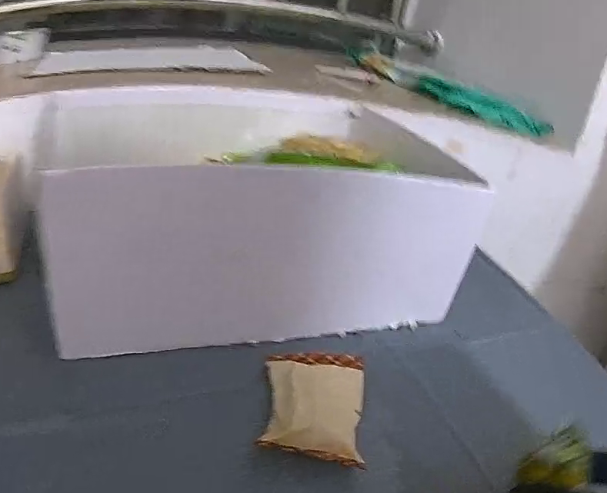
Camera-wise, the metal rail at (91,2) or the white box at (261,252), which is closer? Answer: the white box
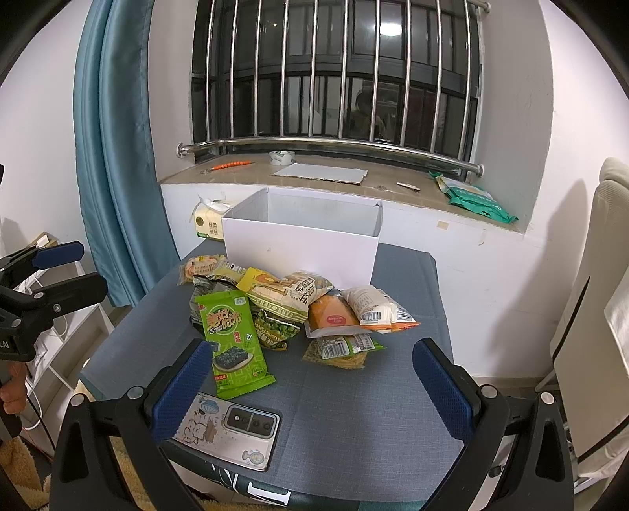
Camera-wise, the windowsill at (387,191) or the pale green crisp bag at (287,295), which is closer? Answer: the pale green crisp bag
